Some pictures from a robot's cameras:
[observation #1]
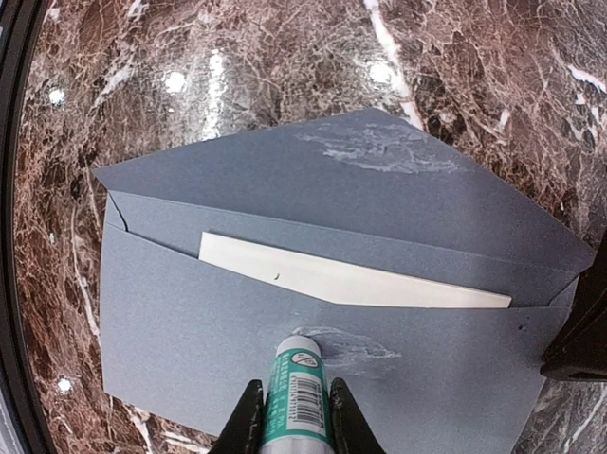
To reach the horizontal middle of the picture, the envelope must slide right.
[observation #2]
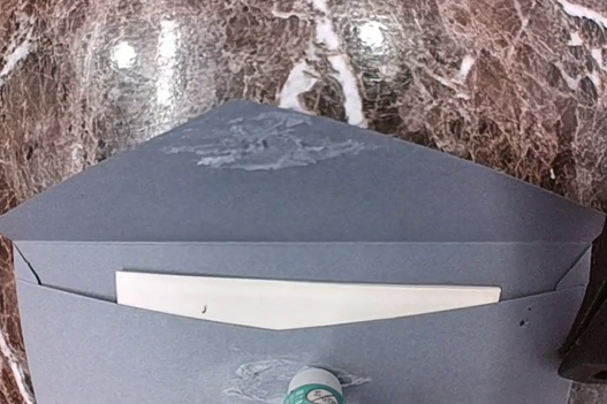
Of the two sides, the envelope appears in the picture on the left.
